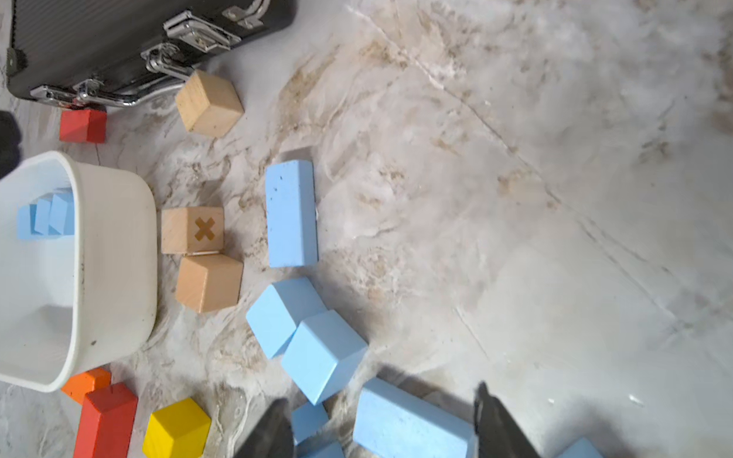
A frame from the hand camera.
Depth estimate for the slanted blue bar near (413, 438), please.
(1) 4 inches (2) 6 inches (3) 8 inches
3
The spot at (190, 128) — depth?
(1) 11 inches (2) 20 inches
1
How far are the slanted blue bar near (413, 438) and the spot at (190, 128) from each other?
(1) 5 inches (2) 9 inches
2
The spot at (731, 4) — depth?
(1) 5 inches (2) 10 inches
1
Which object lies further away from the lens, the spot at (225, 412) or the spot at (660, 397)?
(1) the spot at (660, 397) (2) the spot at (225, 412)
2
Which has the lower depth value, the spot at (208, 365) or the spot at (592, 123)?
(1) the spot at (592, 123) (2) the spot at (208, 365)
1
